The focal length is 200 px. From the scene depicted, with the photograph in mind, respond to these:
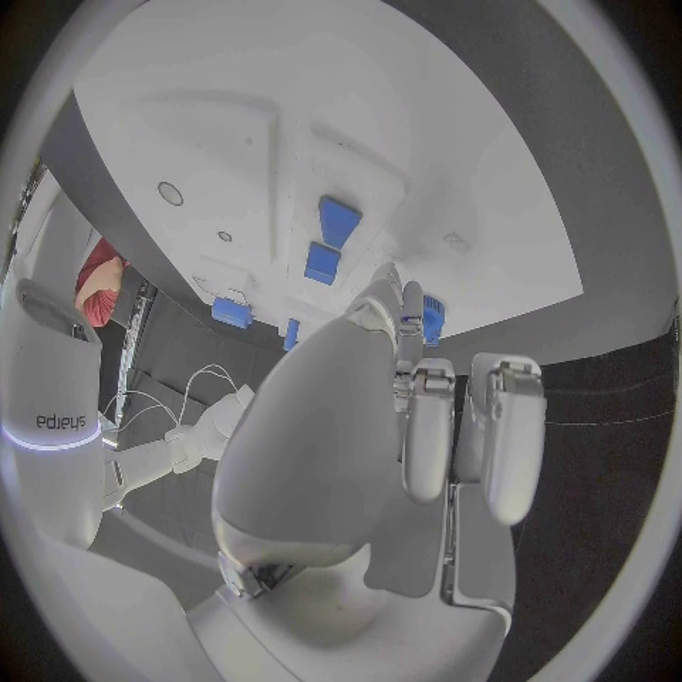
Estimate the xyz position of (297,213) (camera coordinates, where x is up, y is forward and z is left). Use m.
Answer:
(0.063, 0.106, 0.028)

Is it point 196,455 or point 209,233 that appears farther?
point 196,455

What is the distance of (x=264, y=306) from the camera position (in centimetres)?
28.9

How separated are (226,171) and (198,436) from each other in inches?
20.63

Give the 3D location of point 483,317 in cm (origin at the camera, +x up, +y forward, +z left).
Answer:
(2.2, 17.3, -14.7)

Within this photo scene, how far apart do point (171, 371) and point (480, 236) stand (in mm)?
1502

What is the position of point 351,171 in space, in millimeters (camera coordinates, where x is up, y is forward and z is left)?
(65, 78, -3)

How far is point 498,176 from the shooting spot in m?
0.062

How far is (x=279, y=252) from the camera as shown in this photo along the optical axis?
0.158m

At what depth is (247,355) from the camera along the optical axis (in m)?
1.170

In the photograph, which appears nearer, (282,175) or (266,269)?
(282,175)

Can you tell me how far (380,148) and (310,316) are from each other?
0.635 ft

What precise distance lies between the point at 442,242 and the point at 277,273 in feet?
0.514

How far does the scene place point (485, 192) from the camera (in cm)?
7.2

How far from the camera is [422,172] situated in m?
0.076

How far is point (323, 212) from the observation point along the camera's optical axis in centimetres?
9.4

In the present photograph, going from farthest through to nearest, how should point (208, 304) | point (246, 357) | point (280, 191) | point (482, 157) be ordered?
point (246, 357) → point (208, 304) → point (280, 191) → point (482, 157)

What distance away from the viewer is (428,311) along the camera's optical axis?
0.566ft

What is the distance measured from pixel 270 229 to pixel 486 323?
221 millimetres

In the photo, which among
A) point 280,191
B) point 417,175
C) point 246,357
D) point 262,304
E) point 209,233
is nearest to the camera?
point 417,175

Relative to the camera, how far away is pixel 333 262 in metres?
0.130

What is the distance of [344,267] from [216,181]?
0.104m
